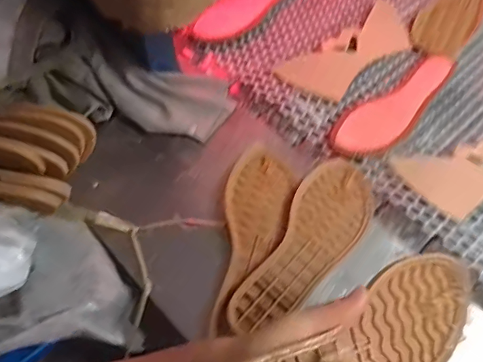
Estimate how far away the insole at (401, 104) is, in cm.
61.7
